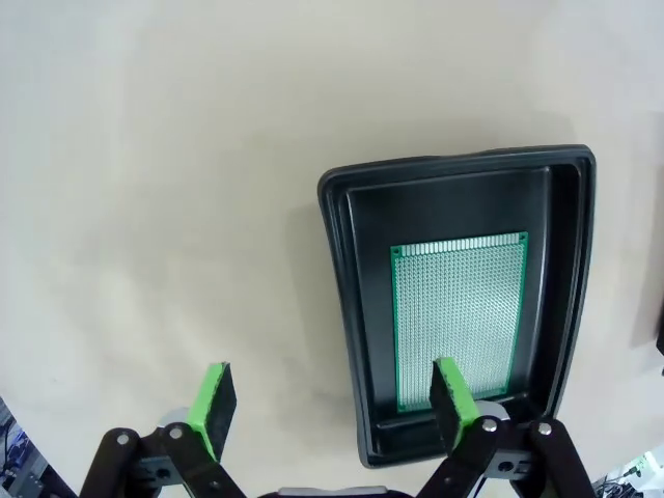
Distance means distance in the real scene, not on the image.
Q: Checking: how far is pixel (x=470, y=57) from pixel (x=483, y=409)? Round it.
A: 16 cm
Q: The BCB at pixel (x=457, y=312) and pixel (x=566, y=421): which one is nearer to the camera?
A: the BCB at pixel (x=457, y=312)
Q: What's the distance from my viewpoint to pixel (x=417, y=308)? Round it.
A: 21 cm
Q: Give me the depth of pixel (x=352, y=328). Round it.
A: 18 cm
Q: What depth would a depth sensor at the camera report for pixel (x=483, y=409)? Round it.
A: 12 cm
